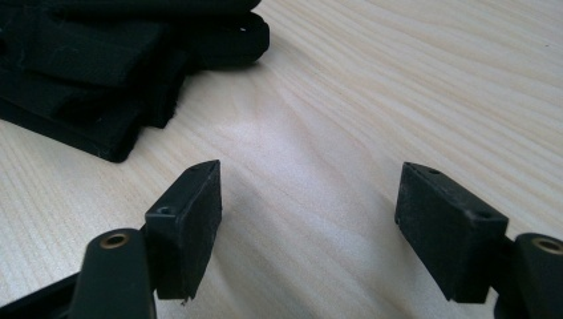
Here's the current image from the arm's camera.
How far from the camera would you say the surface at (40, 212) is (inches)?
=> Around 4.4 in.
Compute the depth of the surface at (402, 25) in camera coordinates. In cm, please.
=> Somewhere near 16.3 cm.
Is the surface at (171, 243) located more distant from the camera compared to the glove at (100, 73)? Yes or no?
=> no
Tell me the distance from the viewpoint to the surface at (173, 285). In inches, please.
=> About 2.6 in.
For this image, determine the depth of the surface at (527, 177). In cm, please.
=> Around 11.5 cm.
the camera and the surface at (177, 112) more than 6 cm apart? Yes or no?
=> yes
